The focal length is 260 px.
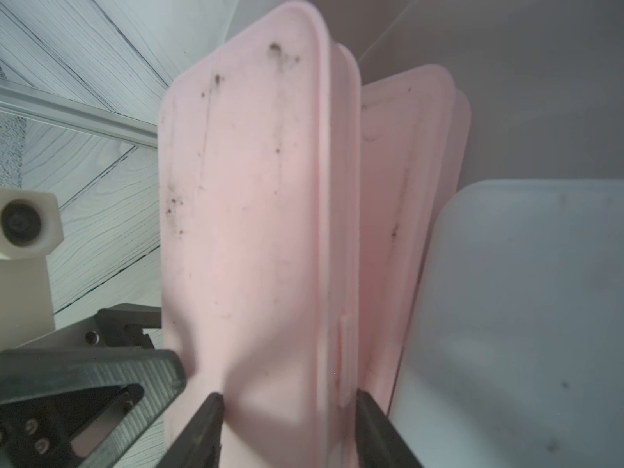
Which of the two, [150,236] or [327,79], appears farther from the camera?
[150,236]

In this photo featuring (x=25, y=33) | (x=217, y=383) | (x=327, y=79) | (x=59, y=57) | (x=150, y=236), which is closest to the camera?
(x=327, y=79)

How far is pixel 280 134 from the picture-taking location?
7.2 cm

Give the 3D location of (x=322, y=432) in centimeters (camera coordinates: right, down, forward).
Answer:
(0.3, 5.0, 6.9)

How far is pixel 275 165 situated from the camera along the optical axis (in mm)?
74

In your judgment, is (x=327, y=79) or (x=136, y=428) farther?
(x=136, y=428)

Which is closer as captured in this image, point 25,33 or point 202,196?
point 202,196

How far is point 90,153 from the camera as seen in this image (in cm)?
39.3

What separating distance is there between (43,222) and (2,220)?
0.043 ft

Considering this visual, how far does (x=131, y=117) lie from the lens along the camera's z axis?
1.281 feet

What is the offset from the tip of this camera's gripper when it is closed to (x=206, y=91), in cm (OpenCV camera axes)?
(-3.1, -10.3, 0.1)

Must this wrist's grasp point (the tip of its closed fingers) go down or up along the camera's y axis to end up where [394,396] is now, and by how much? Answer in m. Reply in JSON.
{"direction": "down", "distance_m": 0.028}

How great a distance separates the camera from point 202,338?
0.095 m

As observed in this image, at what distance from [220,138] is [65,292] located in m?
0.476

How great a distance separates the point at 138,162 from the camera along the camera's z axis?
0.428m

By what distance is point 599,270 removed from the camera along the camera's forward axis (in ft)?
0.314

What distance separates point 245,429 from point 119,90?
42.1cm

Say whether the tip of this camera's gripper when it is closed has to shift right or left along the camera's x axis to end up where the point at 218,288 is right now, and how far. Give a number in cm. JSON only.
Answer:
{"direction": "left", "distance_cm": 2.6}

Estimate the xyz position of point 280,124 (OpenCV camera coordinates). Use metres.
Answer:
(-0.009, -0.028, 0.073)

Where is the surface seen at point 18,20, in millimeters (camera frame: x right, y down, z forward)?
(-276, -187, 232)

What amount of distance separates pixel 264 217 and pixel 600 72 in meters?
0.123

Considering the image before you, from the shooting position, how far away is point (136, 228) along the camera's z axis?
429 mm

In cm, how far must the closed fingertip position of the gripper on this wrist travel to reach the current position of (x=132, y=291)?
45.7

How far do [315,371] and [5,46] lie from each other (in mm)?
441

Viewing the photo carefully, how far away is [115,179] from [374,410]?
49.8 centimetres

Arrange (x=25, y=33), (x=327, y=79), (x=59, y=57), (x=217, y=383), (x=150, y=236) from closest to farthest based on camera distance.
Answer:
(x=327, y=79) < (x=217, y=383) < (x=25, y=33) < (x=59, y=57) < (x=150, y=236)

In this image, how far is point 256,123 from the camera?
3.08 inches
